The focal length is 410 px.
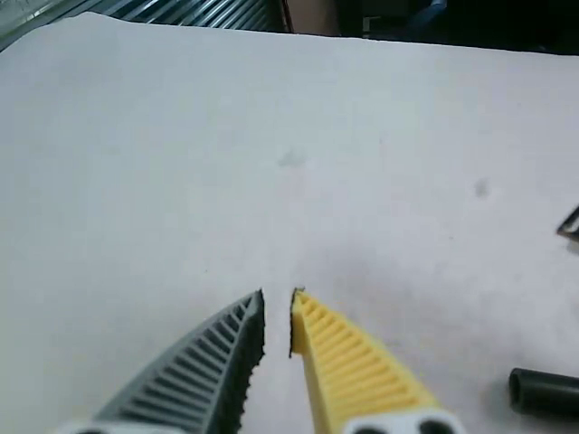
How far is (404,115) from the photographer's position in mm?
313

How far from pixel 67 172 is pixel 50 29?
0.897 ft

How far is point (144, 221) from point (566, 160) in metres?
0.28

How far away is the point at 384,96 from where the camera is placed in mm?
333

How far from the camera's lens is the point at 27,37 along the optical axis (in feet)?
1.48

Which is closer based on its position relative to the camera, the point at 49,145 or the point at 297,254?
the point at 297,254

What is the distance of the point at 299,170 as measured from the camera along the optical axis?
11.00 inches

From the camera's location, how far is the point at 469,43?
1.797 feet

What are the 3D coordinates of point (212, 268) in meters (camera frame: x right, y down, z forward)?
(-0.044, 0.028, 0.229)

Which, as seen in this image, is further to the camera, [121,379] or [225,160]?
[225,160]

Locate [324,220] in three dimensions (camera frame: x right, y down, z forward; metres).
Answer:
(0.021, 0.001, 0.248)

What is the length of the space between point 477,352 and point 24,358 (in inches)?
8.51

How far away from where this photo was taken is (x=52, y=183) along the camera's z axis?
0.28m

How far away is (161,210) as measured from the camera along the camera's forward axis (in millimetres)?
262

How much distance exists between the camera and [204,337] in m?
0.10

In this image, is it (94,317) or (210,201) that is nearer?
(94,317)

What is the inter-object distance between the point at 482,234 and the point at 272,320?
0.13 meters

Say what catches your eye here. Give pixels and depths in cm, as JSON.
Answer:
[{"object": "black sleeve", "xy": [543, 393], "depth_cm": 16.2}]
